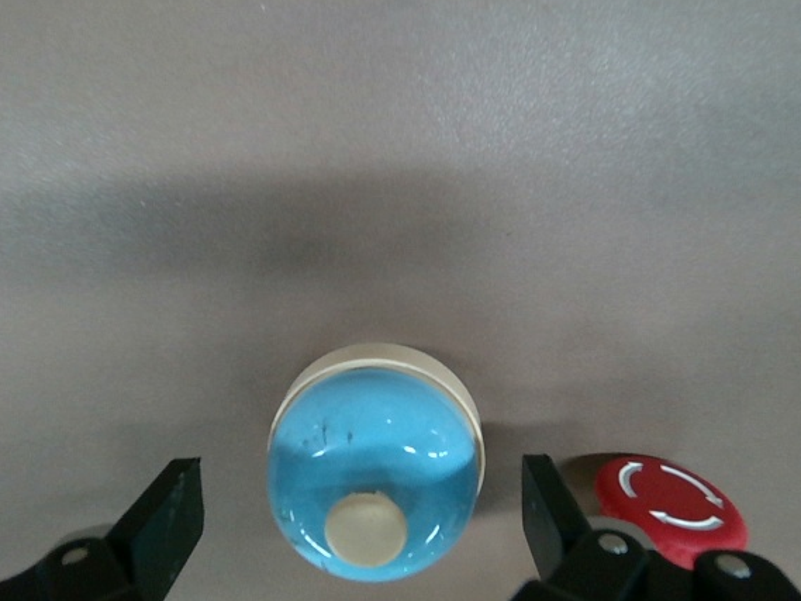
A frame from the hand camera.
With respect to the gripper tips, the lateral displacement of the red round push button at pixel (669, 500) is 3.4 inches right.
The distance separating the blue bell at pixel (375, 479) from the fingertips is 1.3 inches.
